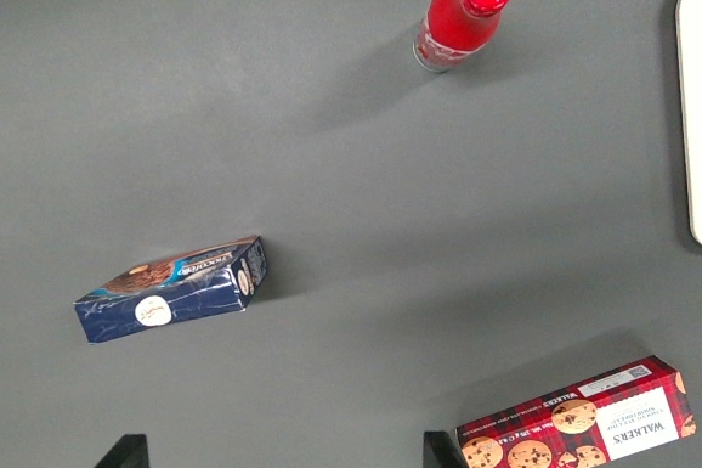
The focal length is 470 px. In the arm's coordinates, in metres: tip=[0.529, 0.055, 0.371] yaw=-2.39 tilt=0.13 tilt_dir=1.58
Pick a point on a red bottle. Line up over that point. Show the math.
Red bottle: pixel (460, 23)
Going straight down, the gripper lands at: (332, 245)
Gap right in the image ≈ 0.093 m
Gap up in the image ≈ 0.176 m
Image right, in the arm's axes = (cos(yaw), sin(yaw)) = (cos(-2.39), sin(-2.39)) = (-0.731, -0.683)
Image up, in the arm's axes = (-sin(yaw), cos(yaw)) = (0.683, -0.731)
Move = gap right * image right + gap up * image up = 0.093 * (-0.731, -0.683) + 0.176 * (0.683, -0.731) = (0.052, -0.192) m
Target = tip + move = (0.529, 0.055) + (0.052, -0.192) = (0.581, -0.137) m
Length of the move = sqrt(0.052^2 + (-0.192)^2) = 0.199 m
Already lined up (within 0.02 m)? 0.199 >= 0.02, so no
